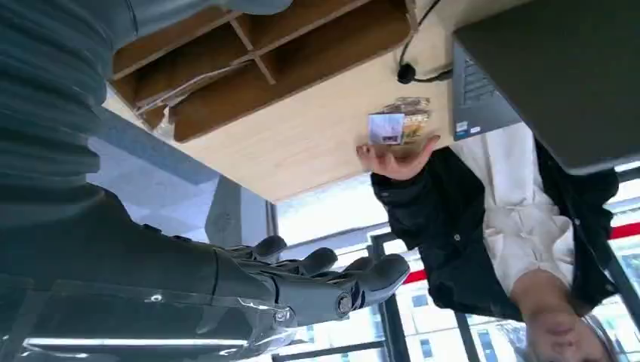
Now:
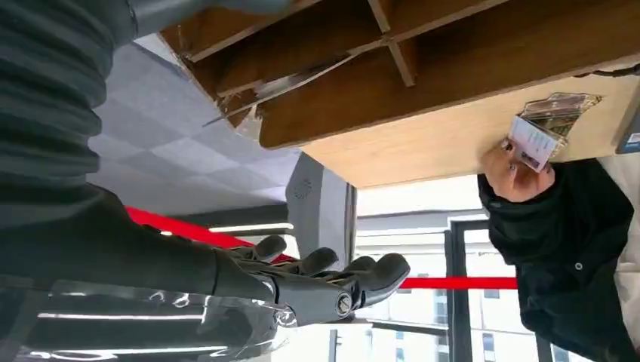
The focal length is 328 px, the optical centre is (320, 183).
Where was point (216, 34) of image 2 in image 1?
[132, 58]
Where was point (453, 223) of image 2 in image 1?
[372, 238]
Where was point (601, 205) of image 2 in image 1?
[464, 187]
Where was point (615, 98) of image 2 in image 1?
[438, 99]
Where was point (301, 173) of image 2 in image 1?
[219, 206]
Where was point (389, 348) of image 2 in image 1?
out of view
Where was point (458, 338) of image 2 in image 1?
[395, 345]
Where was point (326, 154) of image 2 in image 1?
[237, 167]
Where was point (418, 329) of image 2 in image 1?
[360, 347]
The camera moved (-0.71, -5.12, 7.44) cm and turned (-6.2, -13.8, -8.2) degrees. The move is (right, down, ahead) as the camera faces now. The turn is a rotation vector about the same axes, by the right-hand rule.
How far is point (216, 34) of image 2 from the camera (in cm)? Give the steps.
In image 1: (132, 58)
Lens distortion: small
Without the rotation = (132, 58) rotated by (6.2, 13.8, 8.2) degrees = (240, 10)
Shift in x = 240 - 216 = 24 px
Pixels from centre = 240 - 320 = -80 px
Depth = (focal length * move right - pixels from centre * move ahead) / shift = (328 * (-0.71) - (-80) * 7.44) / 24 = (-232.88 - (-595.2)) / 24 = 362.32 / 24 = 15.1 cm
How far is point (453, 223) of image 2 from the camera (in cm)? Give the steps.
In image 1: (372, 238)
Lens distortion: small
Without the rotation = (372, 238) rotated by (6.2, 13.8, 8.2) degrees = (450, 218)
Shift in y = 218 - 223 = -5 px, too small to triangulate
Depth by eye: about 352.1 cm
